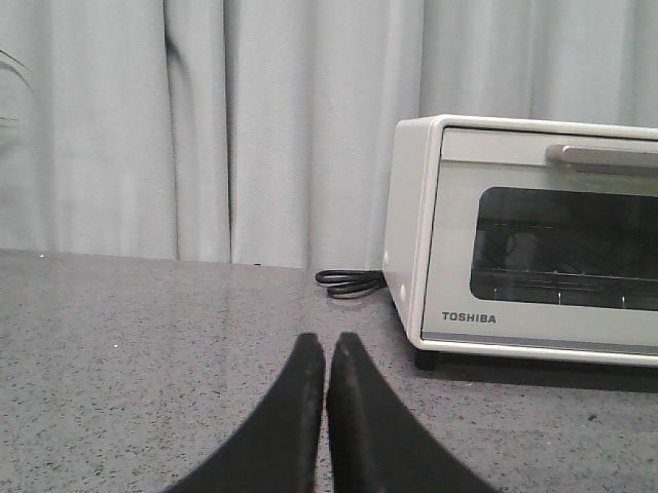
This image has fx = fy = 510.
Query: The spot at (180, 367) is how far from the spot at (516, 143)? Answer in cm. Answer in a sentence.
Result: The distance of the spot at (516, 143) from the spot at (180, 367) is about 31 centimetres.
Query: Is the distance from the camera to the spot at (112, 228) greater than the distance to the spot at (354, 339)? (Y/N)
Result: Y
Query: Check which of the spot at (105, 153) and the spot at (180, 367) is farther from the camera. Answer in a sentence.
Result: Of the two, the spot at (105, 153) and the spot at (180, 367), the farther is the spot at (105, 153).
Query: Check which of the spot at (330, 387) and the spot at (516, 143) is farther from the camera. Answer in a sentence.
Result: In terms of distance to the camera, between the spot at (330, 387) and the spot at (516, 143) the larger belongs to the spot at (516, 143).
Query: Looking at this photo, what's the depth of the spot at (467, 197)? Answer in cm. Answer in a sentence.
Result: The camera is separated from the spot at (467, 197) by 38 centimetres.
